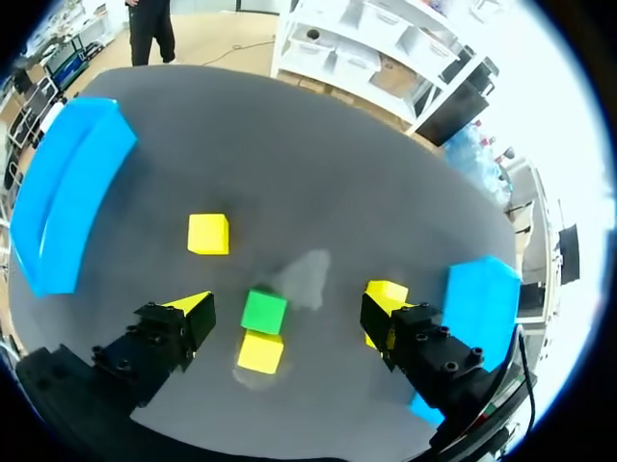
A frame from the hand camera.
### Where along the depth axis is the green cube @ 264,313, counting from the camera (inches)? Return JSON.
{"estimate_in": 5.5}

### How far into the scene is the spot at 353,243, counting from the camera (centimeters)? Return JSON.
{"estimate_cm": 19.8}

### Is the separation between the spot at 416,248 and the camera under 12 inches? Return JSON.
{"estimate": true}

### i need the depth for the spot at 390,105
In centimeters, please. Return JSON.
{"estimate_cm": 111.9}

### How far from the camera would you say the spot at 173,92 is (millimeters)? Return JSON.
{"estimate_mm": 207}

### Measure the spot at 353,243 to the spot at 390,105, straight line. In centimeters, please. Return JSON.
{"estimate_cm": 138.3}

